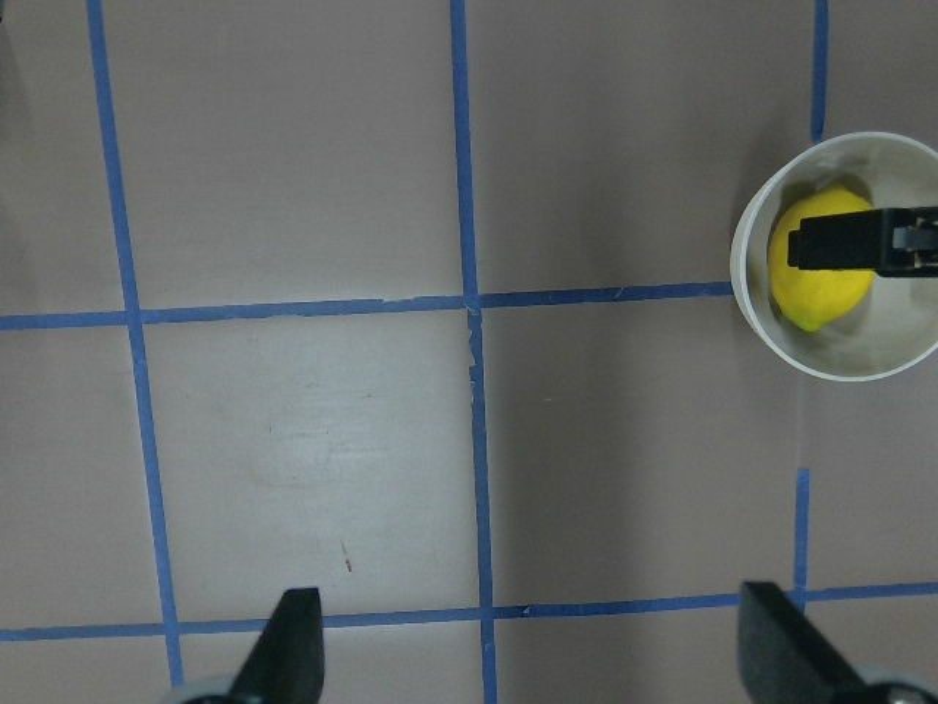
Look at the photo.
Query: Need to know: does aligning with the lemon at column 812, row 299 require a leftward move of the jaws? Reply YES or NO.
Result: NO
Query: Work out how far the lemon at column 812, row 299 is from the camera's viewpoint.
Result: 16.9 inches
Query: In the gripper's frame of reference, is the lemon at column 812, row 299 up or down from the jaws' axis, and how much?
Result: 2.4 inches up
